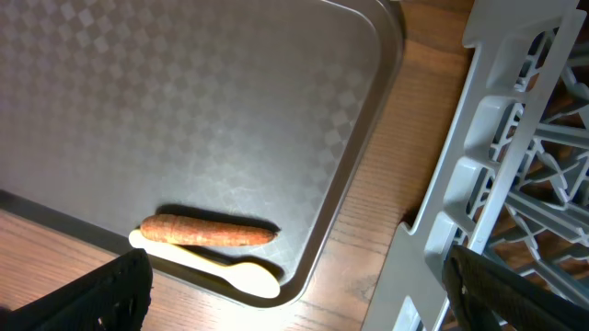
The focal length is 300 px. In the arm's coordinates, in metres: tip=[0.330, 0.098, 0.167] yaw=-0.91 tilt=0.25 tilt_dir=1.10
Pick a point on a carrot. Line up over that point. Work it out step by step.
Carrot: at (180, 230)
Spot straight below the gripper: (314, 164)
Error right in the image ≈ -0.120 m
Error up in the image ≈ -0.061 m
Image right, in the arm's axes = (cos(yaw), sin(yaw)) = (cos(-0.91), sin(-0.91)) = (0.614, -0.790)
Image up, in the arm's axes = (-sin(yaw), cos(yaw)) = (0.790, 0.614)
Move = error right · image right + error up · image up = -0.120 · (0.614, -0.790) + (-0.061) · (0.790, 0.614) = (-0.122, 0.057) m
Goal = tip + move = (0.330, 0.098) + (-0.122, 0.057) = (0.208, 0.155) m
Length of the move = √((-0.122)² + 0.057²) = 0.135 m
Already lined up (within 0.02 m)? 0.135 ≥ 0.02, so no
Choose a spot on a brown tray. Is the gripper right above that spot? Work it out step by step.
Brown tray: at (189, 107)
Spot straight below the gripper: (314, 164)
Error right in the image ≈ -0.114 m
Error up in the image ≈ 0.049 m
Image right, in the arm's axes = (cos(yaw), sin(yaw)) = (cos(-0.91), sin(-0.91)) = (0.614, -0.790)
Image up, in the arm's axes = (-sin(yaw), cos(yaw)) = (0.790, 0.614)
Move = error right · image right + error up · image up = -0.114 · (0.614, -0.790) + 0.049 · (0.790, 0.614) = (-0.031, 0.120) m
Goal = tip + move = (0.330, 0.098) + (-0.031, 0.120) = (0.299, 0.218) m
Length of the move = √((-0.031)² + 0.120²) = 0.124 m
Lined up (within 0.02 m)? 0.124 ≥ 0.02, so no
